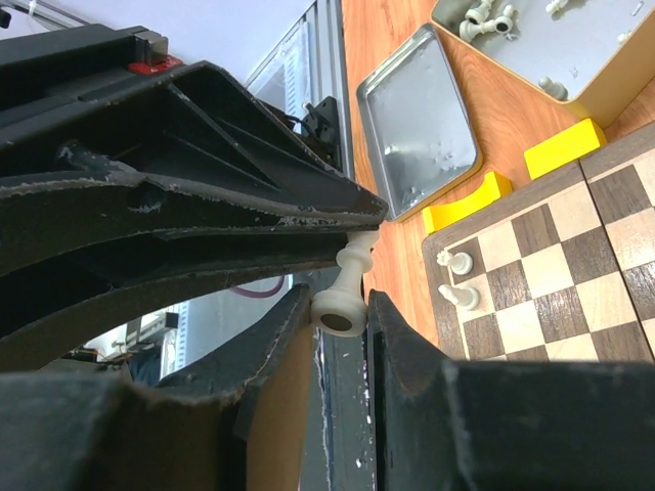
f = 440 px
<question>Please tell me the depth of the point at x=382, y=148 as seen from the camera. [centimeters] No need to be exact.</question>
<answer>~49 cm</answer>
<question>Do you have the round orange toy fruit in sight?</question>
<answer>no</answer>
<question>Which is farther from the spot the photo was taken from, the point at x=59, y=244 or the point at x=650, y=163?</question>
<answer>the point at x=650, y=163</answer>
